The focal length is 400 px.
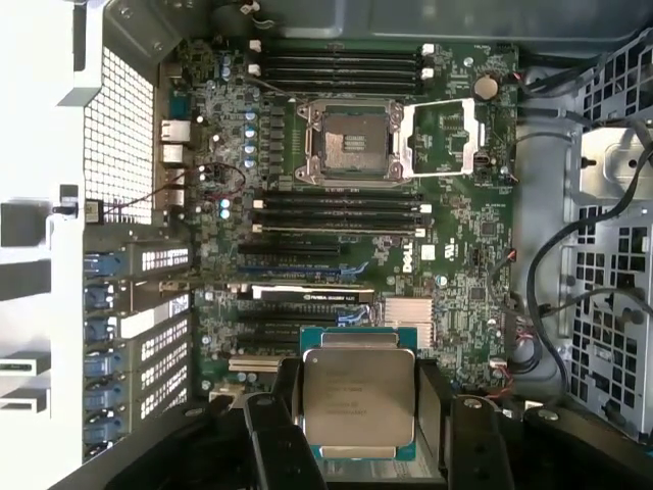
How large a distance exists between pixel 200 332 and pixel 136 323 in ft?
0.350

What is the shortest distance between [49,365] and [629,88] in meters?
0.554

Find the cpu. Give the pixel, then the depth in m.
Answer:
(357,400), 0.155 m

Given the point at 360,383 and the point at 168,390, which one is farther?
the point at 168,390

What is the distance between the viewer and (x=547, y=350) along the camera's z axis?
0.364 metres

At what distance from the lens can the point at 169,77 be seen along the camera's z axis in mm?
333

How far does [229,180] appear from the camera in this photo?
1.178ft

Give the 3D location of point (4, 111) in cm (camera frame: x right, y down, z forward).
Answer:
(-30.9, -13.2, 38.2)

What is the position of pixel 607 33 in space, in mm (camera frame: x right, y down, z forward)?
(238, -184, 339)

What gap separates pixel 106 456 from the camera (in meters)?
0.083

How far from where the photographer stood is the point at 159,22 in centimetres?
27.7

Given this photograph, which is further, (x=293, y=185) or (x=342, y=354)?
(x=293, y=185)

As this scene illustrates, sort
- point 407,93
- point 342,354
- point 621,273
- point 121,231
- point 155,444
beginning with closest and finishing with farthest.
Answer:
point 155,444 → point 342,354 → point 121,231 → point 621,273 → point 407,93

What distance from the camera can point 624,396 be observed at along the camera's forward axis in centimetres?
30.1

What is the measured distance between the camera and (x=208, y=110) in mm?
358

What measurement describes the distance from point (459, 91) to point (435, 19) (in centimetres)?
6.4

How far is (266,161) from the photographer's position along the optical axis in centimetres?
35.8

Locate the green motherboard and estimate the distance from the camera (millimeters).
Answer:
(465, 235), 363 millimeters

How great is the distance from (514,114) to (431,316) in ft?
0.642
